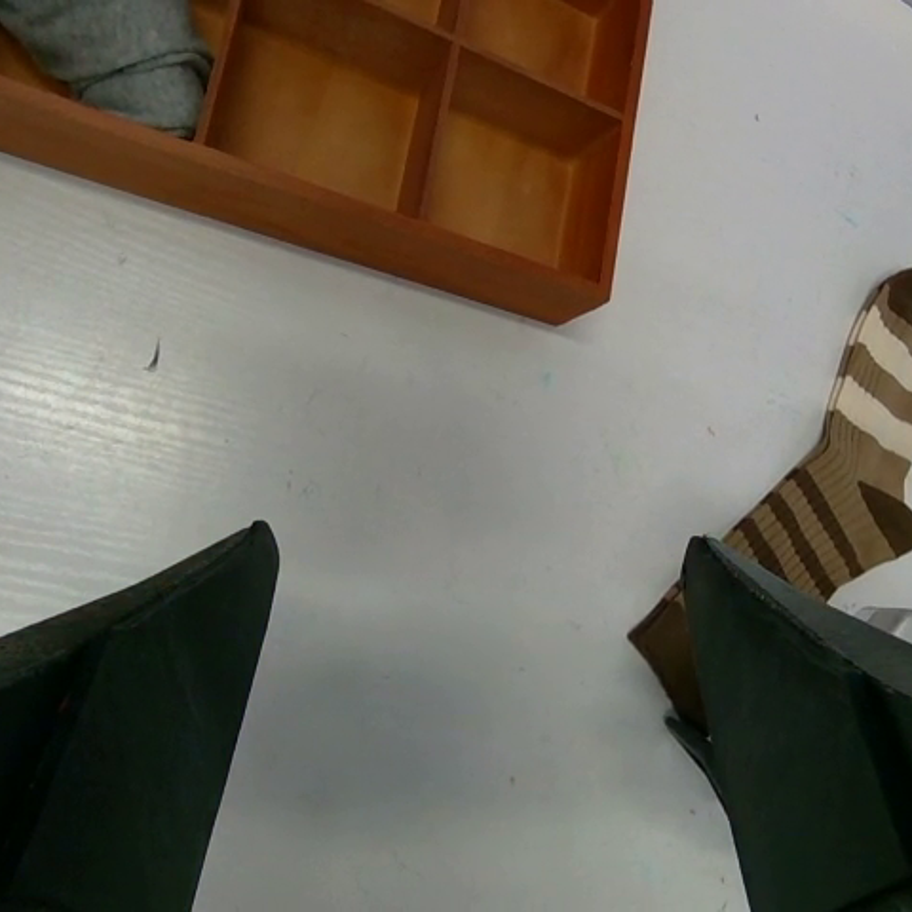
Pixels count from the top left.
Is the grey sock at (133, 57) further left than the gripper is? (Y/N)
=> Y
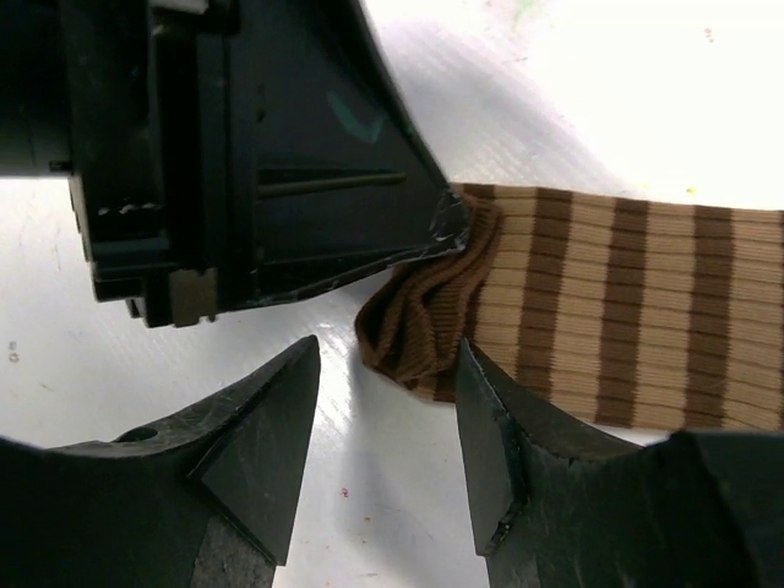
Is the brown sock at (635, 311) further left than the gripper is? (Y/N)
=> N
